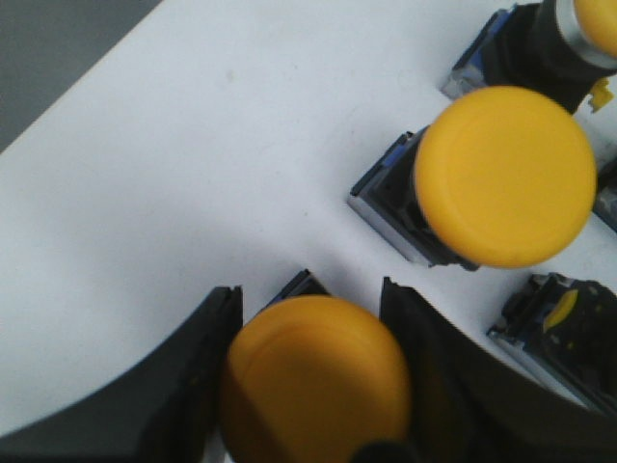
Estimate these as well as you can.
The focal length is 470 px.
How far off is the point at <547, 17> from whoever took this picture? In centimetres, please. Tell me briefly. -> From the lens, the point at <547, 17> is about 12.2 cm away.
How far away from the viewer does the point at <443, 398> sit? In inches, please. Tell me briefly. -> From the viewpoint of this photo, the point at <443, 398> is 3.2 in away.
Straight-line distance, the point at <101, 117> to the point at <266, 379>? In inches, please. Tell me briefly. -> The distance from the point at <101, 117> to the point at <266, 379> is 4.6 in.
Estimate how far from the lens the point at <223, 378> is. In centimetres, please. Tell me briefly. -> Looking through the camera, the point at <223, 378> is about 9.3 cm away.
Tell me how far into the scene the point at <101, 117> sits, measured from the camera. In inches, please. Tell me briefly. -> The depth of the point at <101, 117> is 6.4 in.
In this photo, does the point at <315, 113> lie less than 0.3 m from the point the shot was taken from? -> yes
